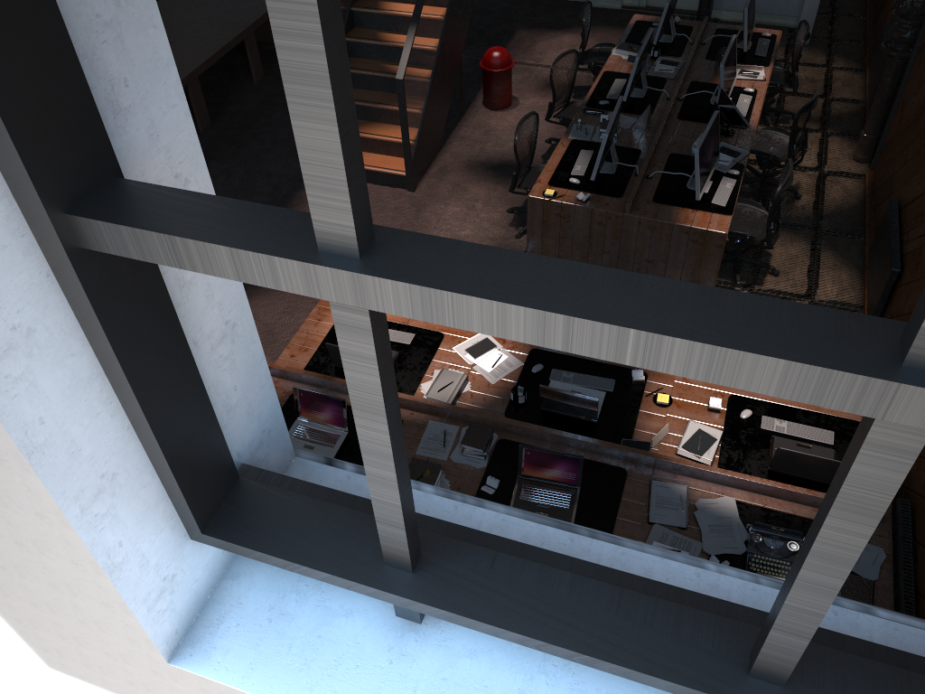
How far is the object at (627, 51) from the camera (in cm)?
905.9
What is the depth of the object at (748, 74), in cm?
855.2
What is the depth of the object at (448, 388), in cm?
552.7
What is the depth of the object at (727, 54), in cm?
859.9
